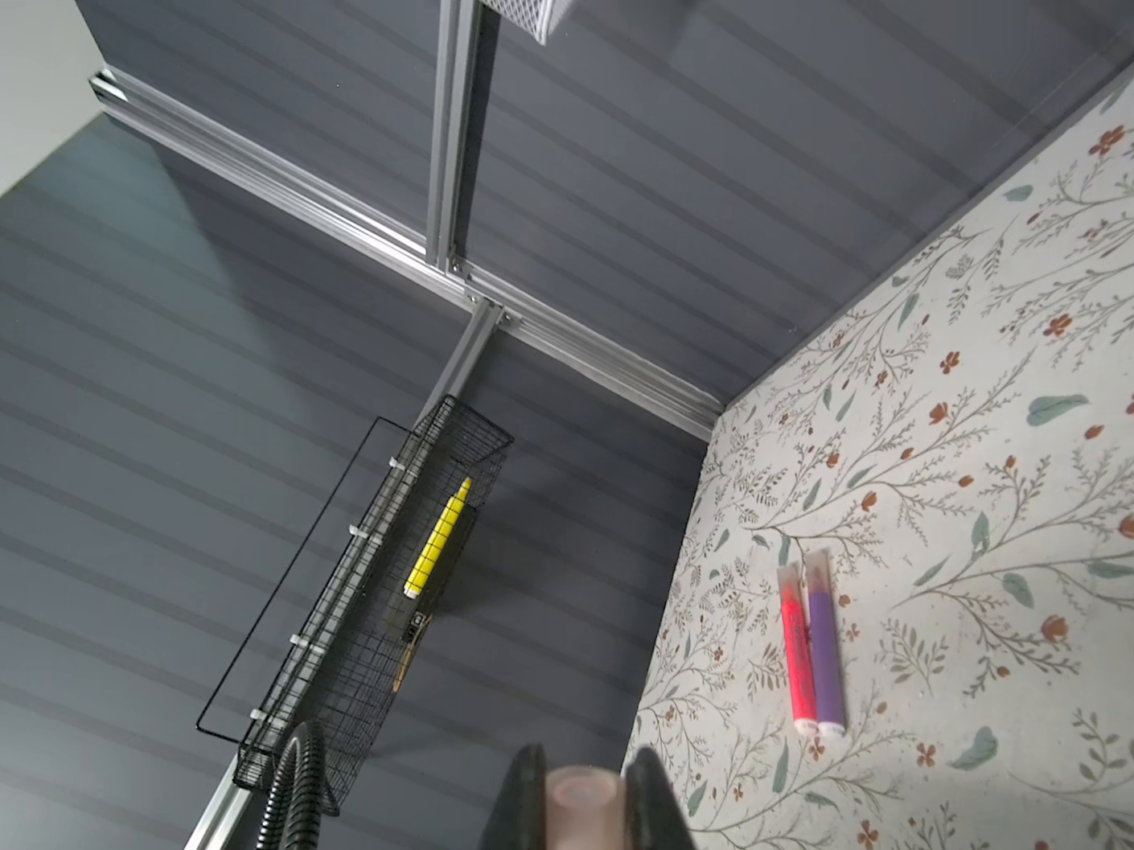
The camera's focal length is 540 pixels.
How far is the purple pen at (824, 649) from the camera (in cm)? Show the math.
Real span ≈ 13.1 cm
Edges: (814, 553), (833, 735)
Apparent span = √((833 − 814)² + (735 − 553)²) = 183 px
Depth = focal length × real span / apparent span = 540 × 13.1 / 183 = 38.7 cm
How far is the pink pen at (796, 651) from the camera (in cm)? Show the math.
Real span ≈ 12.8 cm
Edges: (786, 565), (807, 736)
Apparent span = √((807 − 786)² + (736 − 565)²) = 172 px
Depth = focal length × real span / apparent span = 540 × 12.8 / 172 = 40.2 cm
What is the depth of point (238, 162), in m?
0.74
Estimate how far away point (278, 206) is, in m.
0.76
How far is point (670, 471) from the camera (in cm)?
81.6
